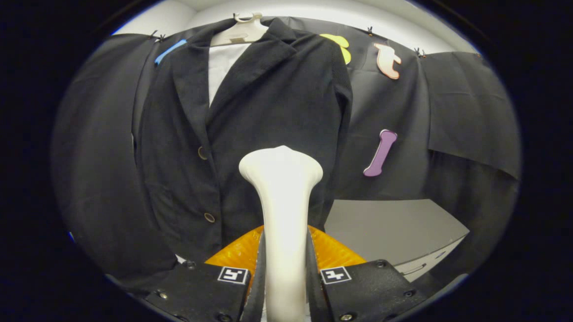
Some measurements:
camera-to-grey cabinet distance:
32 cm
measured depth of the jacket located at (245,130):
23 cm
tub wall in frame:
nope
Distance (the spot at pixel (296,56), the spot at pixel (408,244)):
51 cm
